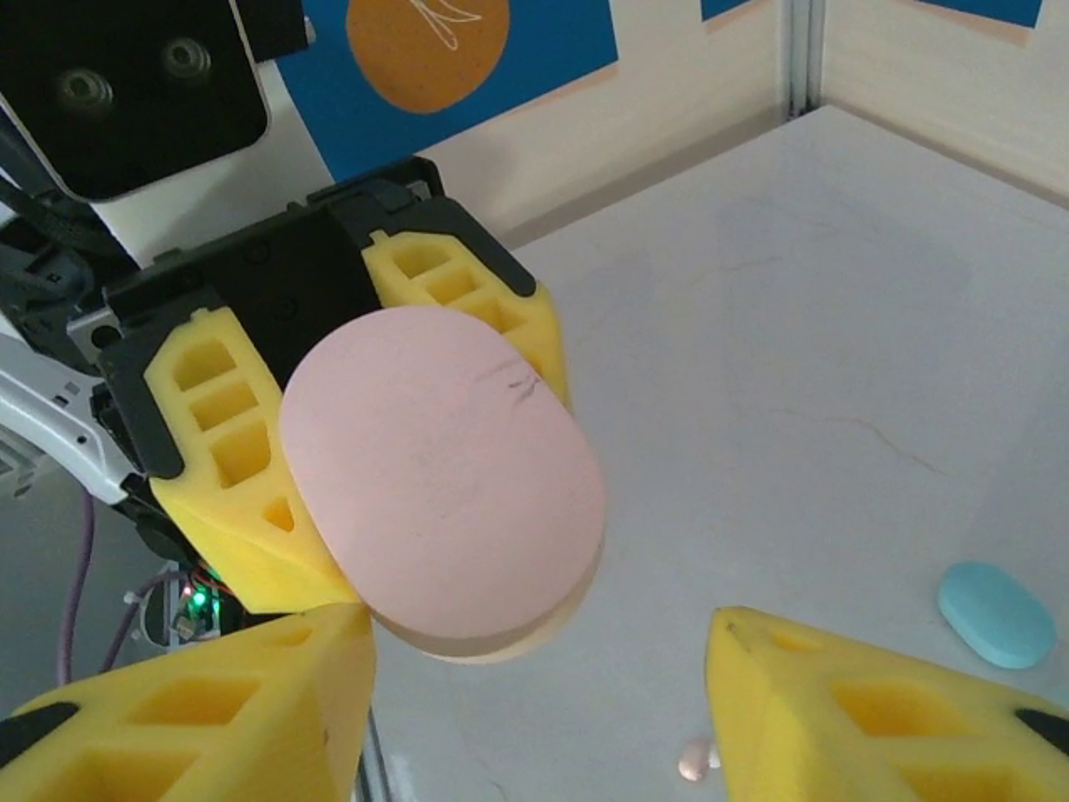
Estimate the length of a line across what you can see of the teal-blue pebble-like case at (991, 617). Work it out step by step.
Physical span ≈ 4.5 cm
Opposite edges: (967, 645), (1020, 585)
Span in pixels = √((1020 − 967)² + (645 − 585)²) = 80 px
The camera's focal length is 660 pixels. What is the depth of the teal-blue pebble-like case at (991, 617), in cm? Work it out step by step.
Depth = focal length × physical span / span in pixels = 660 × 4.5 / 80 = 37.1 cm
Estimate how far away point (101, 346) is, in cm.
14.7
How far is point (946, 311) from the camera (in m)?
0.539
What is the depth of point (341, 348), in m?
0.107
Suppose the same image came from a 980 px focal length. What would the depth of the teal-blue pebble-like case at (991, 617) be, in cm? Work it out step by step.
Depth = focal length × physical span / span in pixels = 980 × 4.5 / 80 = 55.1 cm
